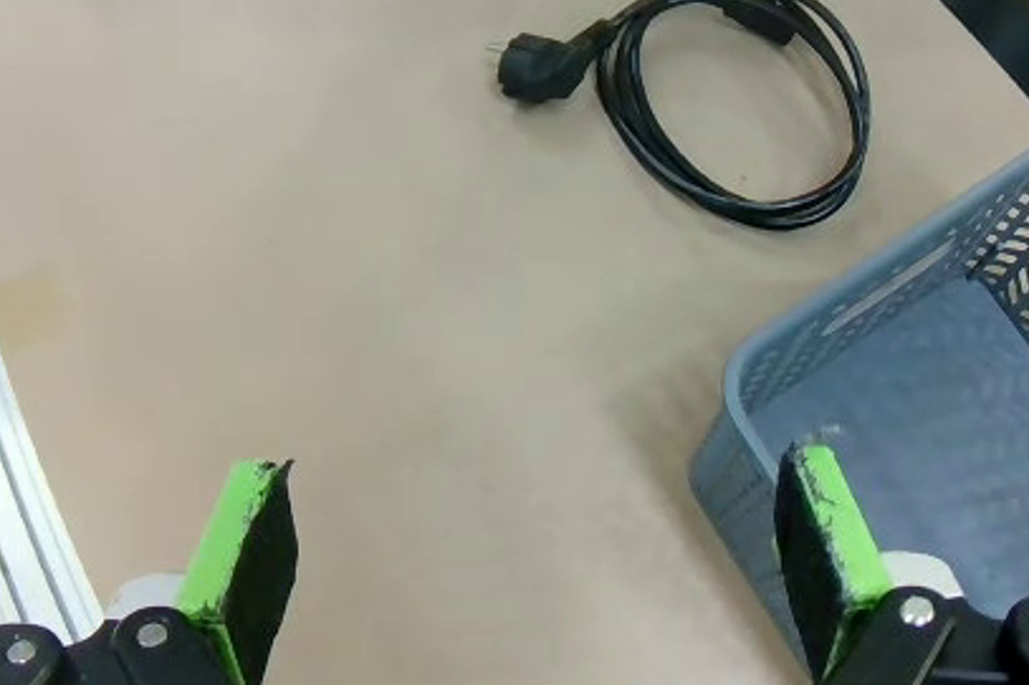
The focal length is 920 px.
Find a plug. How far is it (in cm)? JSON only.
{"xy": [542, 69], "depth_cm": 47.6}
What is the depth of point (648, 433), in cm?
42.0
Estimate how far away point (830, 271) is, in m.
0.462
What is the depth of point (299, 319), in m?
0.441
